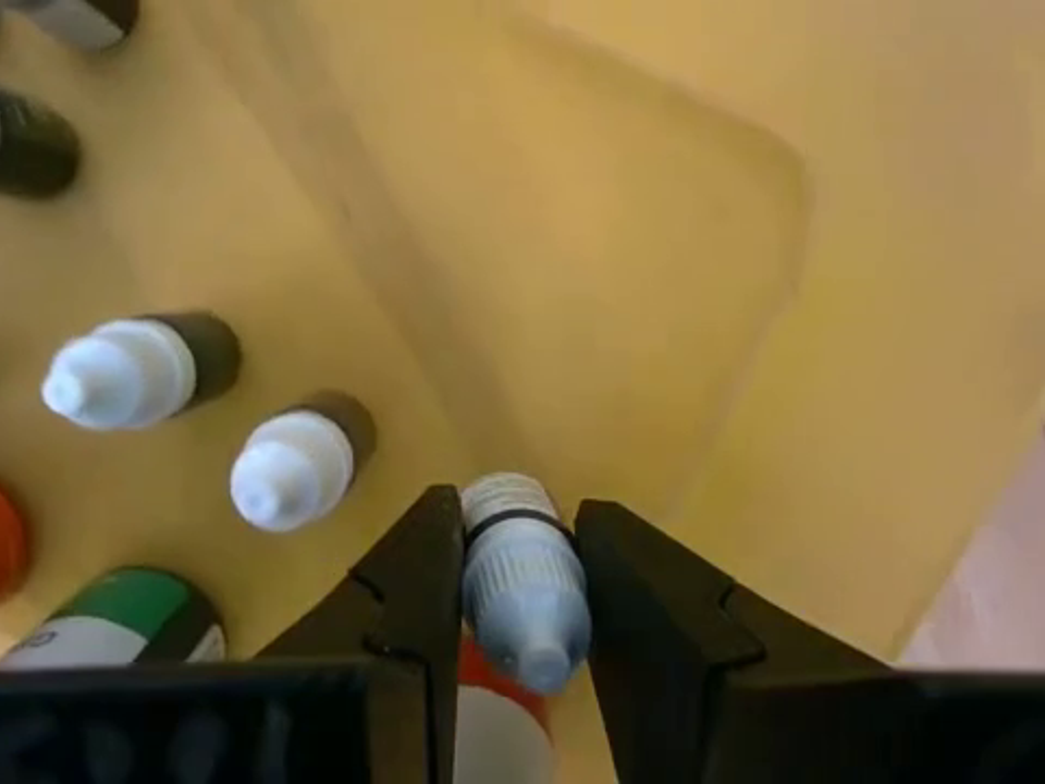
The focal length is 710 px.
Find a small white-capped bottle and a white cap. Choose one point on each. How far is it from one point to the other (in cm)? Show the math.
Small white-capped bottle: pixel (523, 573), depth ≈ 8.8 cm
White cap: pixel (120, 377), depth ≈ 10.4 cm
Gap across the image ≈ 6.3 cm
Depth gap = 10.4 − 8.8 = 1.6 cm
Distance = √(gap across the image² + depth gap²) = √(6.3² + 1.6²) = 6.5 cm
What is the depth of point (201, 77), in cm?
13.8
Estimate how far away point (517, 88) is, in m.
0.14
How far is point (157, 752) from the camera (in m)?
0.04
